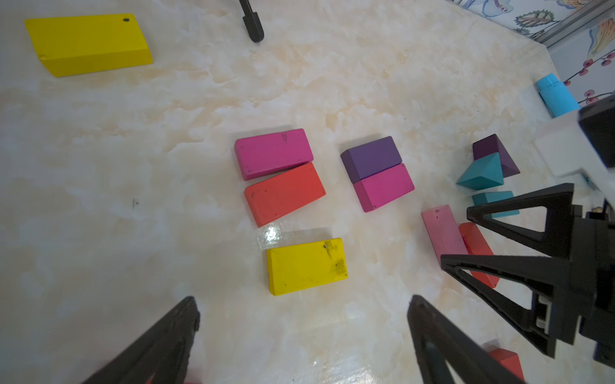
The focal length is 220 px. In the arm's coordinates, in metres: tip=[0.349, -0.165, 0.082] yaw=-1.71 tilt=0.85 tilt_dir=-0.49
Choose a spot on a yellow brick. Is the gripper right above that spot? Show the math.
Yellow brick: at (306, 265)
Spot straight below the gripper: (273, 292)
Offset right in the image: about 0.024 m
Offset up in the image: about 0.015 m
Image right, in the arm's axes = (cos(yaw), sin(yaw)) = (cos(-1.71), sin(-1.71)) = (-0.139, -0.990)
Image up, in the arm's axes = (-sin(yaw), cos(yaw)) = (0.990, -0.139)
Move = offset right * image right + offset up * image up = 0.024 * (-0.139, -0.990) + 0.015 * (0.990, -0.139) = (0.012, -0.026) m
Goal = tip + move = (0.349, -0.165) + (0.012, -0.026) = (0.361, -0.191) m
Length of the move = sqrt(0.012^2 + (-0.026)^2) = 0.029 m
Lined up (within 0.02 m)? 0.029 >= 0.02, so no
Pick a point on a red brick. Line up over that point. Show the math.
Red brick: at (284, 192)
Spot straight below the gripper: (273, 292)
Offset right in the image: about 0.006 m
Offset up in the image: about 0.066 m
Image right, in the arm's axes = (cos(yaw), sin(yaw)) = (cos(-1.71), sin(-1.71)) = (-0.139, -0.990)
Image up, in the arm's axes = (-sin(yaw), cos(yaw)) = (0.990, -0.139)
Move = offset right * image right + offset up * image up = 0.006 * (-0.139, -0.990) + 0.066 * (0.990, -0.139) = (0.065, -0.015) m
Goal = tip + move = (0.349, -0.165) + (0.065, -0.015) = (0.414, -0.180) m
Length of the move = sqrt(0.065^2 + (-0.015)^2) = 0.067 m
Lined up already (within 0.02 m)? 0.067 >= 0.02, so no
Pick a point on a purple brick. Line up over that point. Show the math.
Purple brick: at (369, 158)
Spot straight below the gripper: (273, 292)
Offset right in the image: about 0.089 m
Offset up in the image: about 0.107 m
Image right, in the arm's axes = (cos(yaw), sin(yaw)) = (cos(-1.71), sin(-1.71)) = (-0.139, -0.990)
Image up, in the arm's axes = (-sin(yaw), cos(yaw)) = (0.990, -0.139)
Move = offset right * image right + offset up * image up = 0.089 * (-0.139, -0.990) + 0.107 * (0.990, -0.139) = (0.094, -0.103) m
Goal = tip + move = (0.349, -0.165) + (0.094, -0.103) = (0.443, -0.268) m
Length of the move = sqrt(0.094^2 + (-0.103)^2) = 0.139 m
Lined up already (within 0.02 m)? 0.139 >= 0.02, so no
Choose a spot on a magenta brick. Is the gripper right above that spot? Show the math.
Magenta brick: at (273, 153)
Spot straight below the gripper: (273, 292)
Offset right in the image: about -0.004 m
Offset up in the image: about 0.096 m
Image right, in the arm's axes = (cos(yaw), sin(yaw)) = (cos(-1.71), sin(-1.71)) = (-0.139, -0.990)
Image up, in the arm's axes = (-sin(yaw), cos(yaw)) = (0.990, -0.139)
Move = offset right * image right + offset up * image up = -0.004 * (-0.139, -0.990) + 0.096 * (0.990, -0.139) = (0.096, -0.009) m
Goal = tip + move = (0.349, -0.165) + (0.096, -0.009) = (0.445, -0.174) m
Length of the move = sqrt(0.096^2 + (-0.009)^2) = 0.096 m
Lined up (within 0.02 m)? 0.096 >= 0.02, so no
